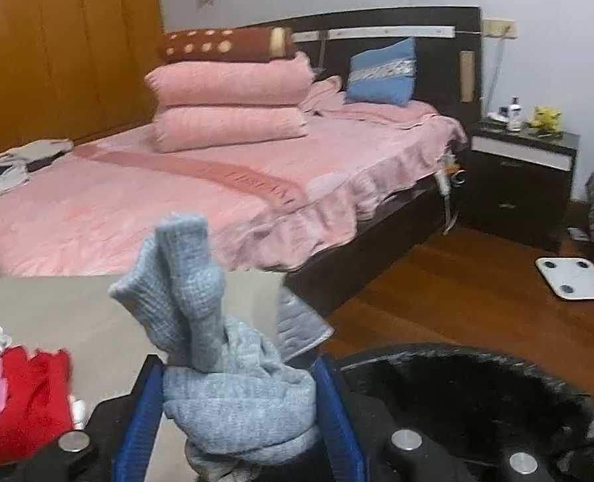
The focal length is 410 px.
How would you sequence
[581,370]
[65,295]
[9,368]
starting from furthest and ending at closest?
[581,370], [65,295], [9,368]

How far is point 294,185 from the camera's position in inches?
42.65

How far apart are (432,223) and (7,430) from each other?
5.510 feet

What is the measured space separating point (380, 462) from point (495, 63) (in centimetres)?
213.2

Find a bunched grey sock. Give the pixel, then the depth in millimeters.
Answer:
[226, 371], 104 millimeters

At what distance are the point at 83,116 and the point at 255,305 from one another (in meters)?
3.239

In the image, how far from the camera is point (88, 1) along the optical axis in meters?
2.673

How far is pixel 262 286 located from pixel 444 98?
69.68 inches

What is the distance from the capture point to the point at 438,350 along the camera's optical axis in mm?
364

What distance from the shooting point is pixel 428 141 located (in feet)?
5.269

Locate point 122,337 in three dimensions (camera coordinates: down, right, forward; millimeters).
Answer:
(113, -203, 436)

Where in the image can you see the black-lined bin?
(570, 443)

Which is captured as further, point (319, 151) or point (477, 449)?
point (319, 151)

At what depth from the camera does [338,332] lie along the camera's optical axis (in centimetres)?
119.9

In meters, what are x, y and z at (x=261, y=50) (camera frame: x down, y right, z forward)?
(-0.696, -0.111, 1.370)

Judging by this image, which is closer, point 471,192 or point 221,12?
point 471,192

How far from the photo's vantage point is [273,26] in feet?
8.224

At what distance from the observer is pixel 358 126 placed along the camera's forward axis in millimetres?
1686

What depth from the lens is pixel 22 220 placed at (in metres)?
0.959
